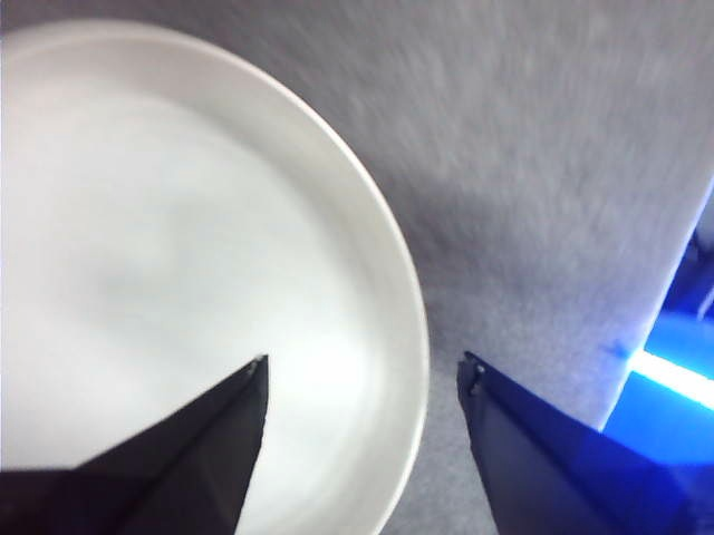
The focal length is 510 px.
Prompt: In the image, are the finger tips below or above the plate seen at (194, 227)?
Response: below

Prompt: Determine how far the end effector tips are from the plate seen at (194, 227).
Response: roughly 3.9 in

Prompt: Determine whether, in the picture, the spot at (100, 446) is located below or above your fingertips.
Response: below

